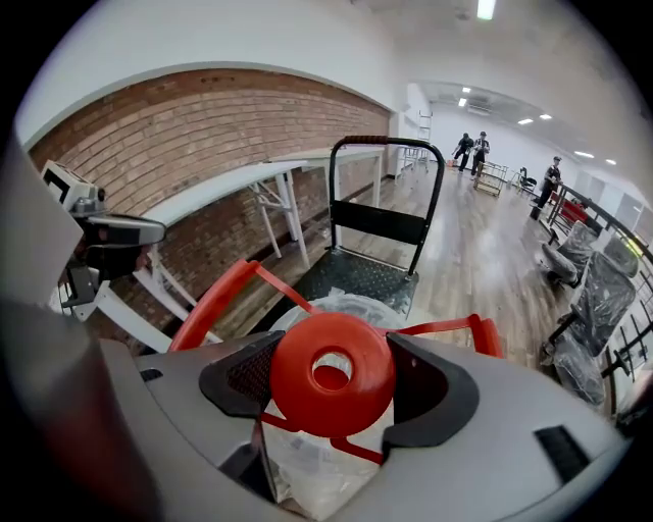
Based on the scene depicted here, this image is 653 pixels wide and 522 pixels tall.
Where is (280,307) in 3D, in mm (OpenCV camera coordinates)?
(-265, 237, 734)

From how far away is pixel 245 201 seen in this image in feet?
3.235

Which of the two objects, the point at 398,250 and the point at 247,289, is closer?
the point at 247,289

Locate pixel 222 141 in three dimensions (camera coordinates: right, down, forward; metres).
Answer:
(-0.676, -0.734, 0.688)

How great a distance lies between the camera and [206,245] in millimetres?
859

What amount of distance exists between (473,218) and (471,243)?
778 mm

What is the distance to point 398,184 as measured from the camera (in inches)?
110.95

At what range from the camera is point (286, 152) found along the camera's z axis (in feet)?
3.549

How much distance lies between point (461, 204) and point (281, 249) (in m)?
2.822

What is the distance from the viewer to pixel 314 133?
1212mm

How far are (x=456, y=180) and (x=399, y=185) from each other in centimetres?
224.1

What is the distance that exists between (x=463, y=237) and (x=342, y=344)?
194.2 centimetres

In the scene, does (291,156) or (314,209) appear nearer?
(291,156)

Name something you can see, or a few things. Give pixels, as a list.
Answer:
- red cap [333, 376]

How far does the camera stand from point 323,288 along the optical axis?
803 mm

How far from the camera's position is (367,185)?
98.88 inches

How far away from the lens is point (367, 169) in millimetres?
2322

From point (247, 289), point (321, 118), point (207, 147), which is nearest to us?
point (207, 147)
